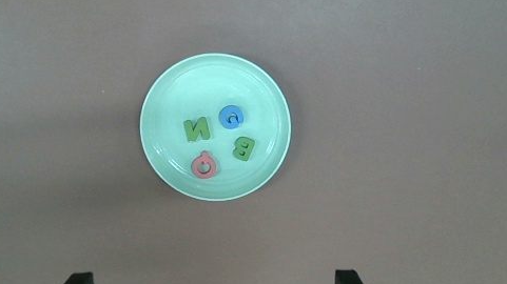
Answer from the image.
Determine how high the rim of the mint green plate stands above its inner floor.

19 mm

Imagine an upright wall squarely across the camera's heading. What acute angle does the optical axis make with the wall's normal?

77°

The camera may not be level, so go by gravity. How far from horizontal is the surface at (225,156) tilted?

2°

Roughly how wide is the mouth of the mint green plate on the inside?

187 mm

